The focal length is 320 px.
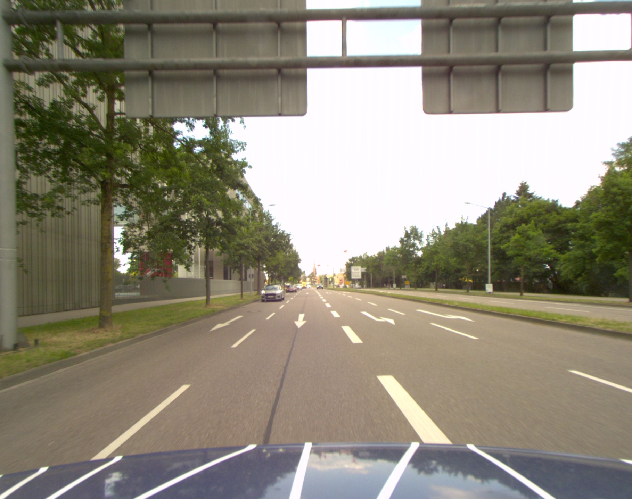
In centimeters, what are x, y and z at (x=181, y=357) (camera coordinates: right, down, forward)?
(-321, 257, 719)

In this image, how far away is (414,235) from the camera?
5955cm

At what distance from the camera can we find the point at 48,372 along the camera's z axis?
5.69 meters

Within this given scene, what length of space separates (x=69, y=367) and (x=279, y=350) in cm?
441

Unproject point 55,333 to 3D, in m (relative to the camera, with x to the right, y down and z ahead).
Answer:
(-8.68, 2.81, 10.07)

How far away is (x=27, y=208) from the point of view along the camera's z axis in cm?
843

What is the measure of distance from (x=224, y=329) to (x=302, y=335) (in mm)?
3760

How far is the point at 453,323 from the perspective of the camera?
11.4m

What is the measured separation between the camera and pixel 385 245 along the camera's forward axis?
247 ft

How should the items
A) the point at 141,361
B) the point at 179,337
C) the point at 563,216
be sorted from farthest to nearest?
1. the point at 563,216
2. the point at 179,337
3. the point at 141,361

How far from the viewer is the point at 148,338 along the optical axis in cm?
935

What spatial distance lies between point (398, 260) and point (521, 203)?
1007 inches

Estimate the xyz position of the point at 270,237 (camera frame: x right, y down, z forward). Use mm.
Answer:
(-5323, -1236, 36592)

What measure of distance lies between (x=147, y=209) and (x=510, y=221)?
43092mm

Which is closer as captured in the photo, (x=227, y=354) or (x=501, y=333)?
(x=227, y=354)

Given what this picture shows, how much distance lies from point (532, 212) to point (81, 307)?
45.8 m

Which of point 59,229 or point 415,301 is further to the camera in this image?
point 415,301

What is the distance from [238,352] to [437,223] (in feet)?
162

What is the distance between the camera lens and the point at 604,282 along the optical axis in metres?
30.7

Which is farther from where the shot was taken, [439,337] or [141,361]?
[439,337]

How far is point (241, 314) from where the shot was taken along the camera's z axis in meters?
17.1

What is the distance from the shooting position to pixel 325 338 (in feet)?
29.6

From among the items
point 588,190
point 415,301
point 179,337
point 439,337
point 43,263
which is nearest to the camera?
point 439,337
